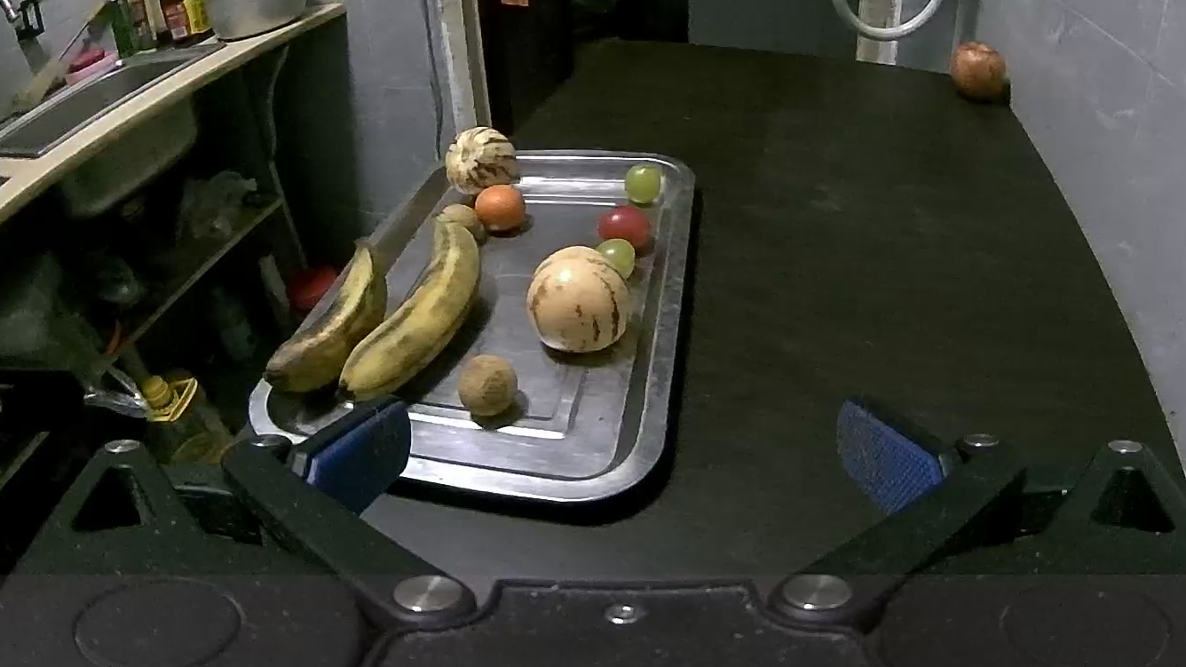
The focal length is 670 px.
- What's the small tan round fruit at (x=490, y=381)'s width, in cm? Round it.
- I'd say 3 cm.
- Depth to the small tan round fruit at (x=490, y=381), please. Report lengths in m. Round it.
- Estimated at 0.30 m.
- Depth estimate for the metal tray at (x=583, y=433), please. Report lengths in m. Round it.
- Approximately 0.30 m.
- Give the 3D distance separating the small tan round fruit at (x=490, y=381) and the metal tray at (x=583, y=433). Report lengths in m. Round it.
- Straight line: 0.05 m.
